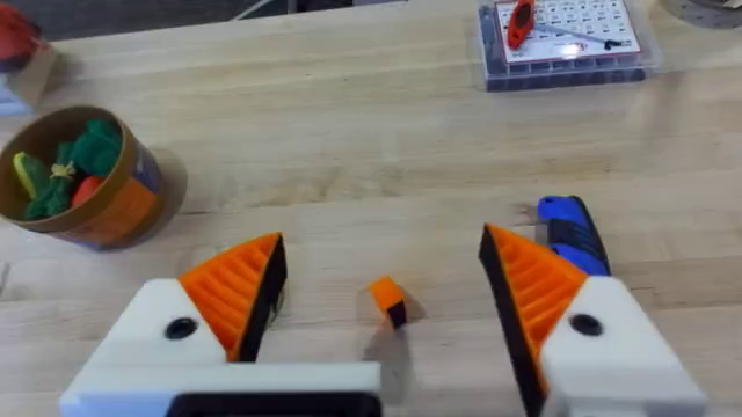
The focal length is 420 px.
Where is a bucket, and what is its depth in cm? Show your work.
Location: (104, 224)
Edge pixels: (82, 107), (82, 243)
Span in the image = 243 − 107 = 136 px
Physical span ≈ 14.4 cm
Depth = focal length × physical span ÷ span in the image = 420 × 14.4 ÷ 136 = 44.5 cm
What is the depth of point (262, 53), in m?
0.581
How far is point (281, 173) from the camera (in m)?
0.494
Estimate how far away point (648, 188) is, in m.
0.437
